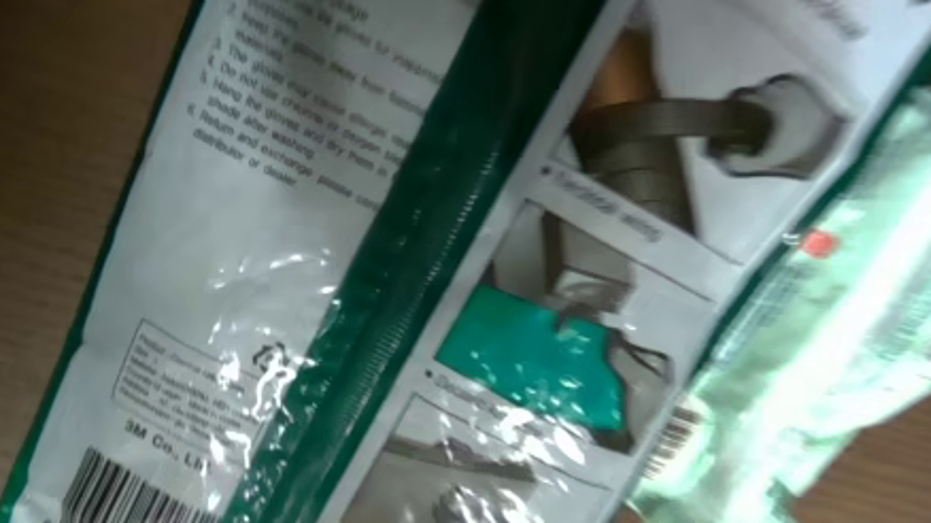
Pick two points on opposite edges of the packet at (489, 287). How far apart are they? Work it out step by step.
Real size ≈ 12.5 cm
Edges: (143, 151), (691, 366)
Apparent size = √((691 - 143)² + (366 - 151)²) = 589 px
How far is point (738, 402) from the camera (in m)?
0.16
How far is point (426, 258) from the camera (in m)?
0.14
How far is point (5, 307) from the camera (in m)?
0.16
